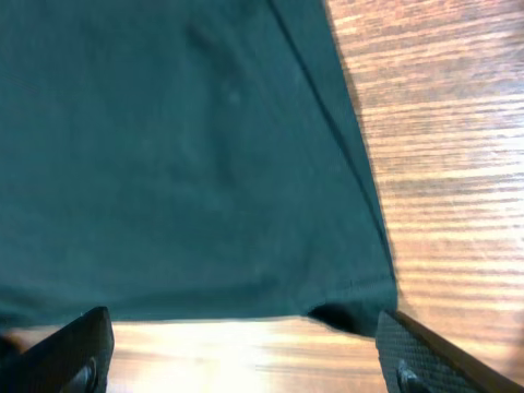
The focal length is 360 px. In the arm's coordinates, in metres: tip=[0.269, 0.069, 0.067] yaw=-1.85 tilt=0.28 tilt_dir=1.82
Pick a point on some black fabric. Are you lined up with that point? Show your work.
Black fabric: at (140, 183)
Spot straight below the gripper: (296, 180)
Error right in the image ≈ -0.082 m
Error up in the image ≈ -0.015 m
Image right, in the arm's axes = (cos(yaw), sin(yaw)) = (cos(-1.85), sin(-1.85)) = (-0.276, -0.961)
Image up, in the arm's axes = (-sin(yaw), cos(yaw)) = (0.961, -0.276)
Move = error right × image right + error up × image up = -0.082 × (-0.276, -0.961) + (-0.015) × (0.961, -0.276) = (0.008, 0.083) m
Goal = tip + move = (0.269, 0.069) + (0.008, 0.083) = (0.277, 0.152) m
Distance to move = √(0.008² + 0.083²) = 0.083 m
Lined up (within 0.02 m)? 0.083 ≥ 0.02, so no
